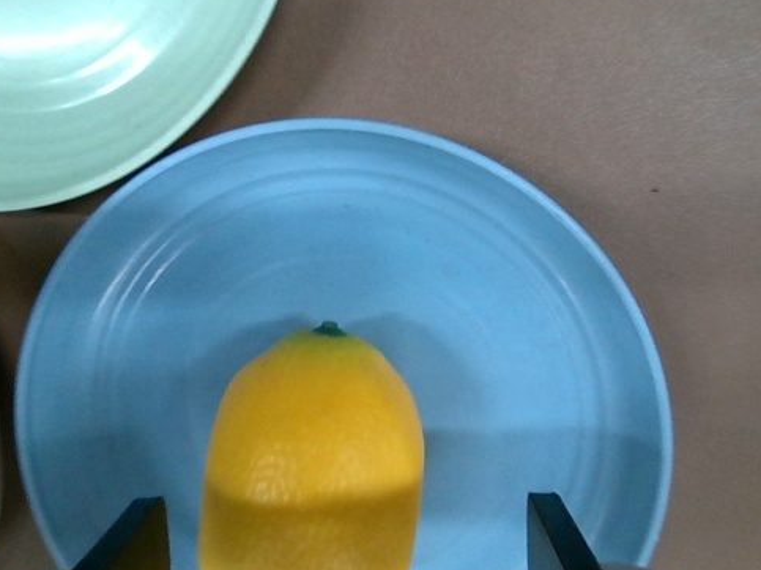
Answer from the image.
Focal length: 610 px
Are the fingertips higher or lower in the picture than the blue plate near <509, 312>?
lower
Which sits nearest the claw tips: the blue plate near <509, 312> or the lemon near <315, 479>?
the lemon
